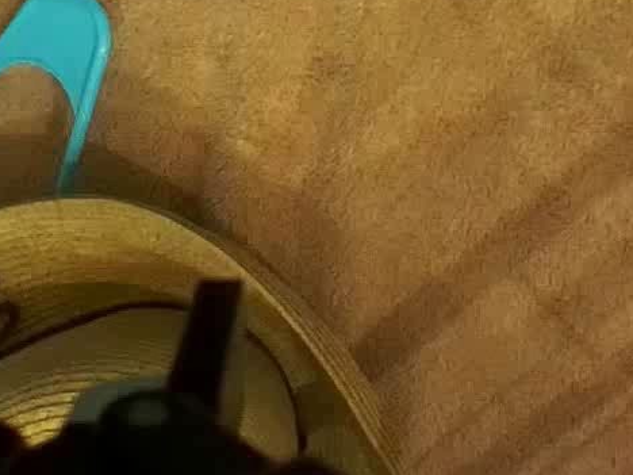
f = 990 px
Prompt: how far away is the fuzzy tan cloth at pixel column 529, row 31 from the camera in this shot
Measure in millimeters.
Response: 408 millimeters or so.

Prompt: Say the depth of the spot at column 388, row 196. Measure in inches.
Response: Maybe 17.1 inches.

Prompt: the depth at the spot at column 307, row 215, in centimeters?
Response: It's roughly 44.2 centimeters from the lens.

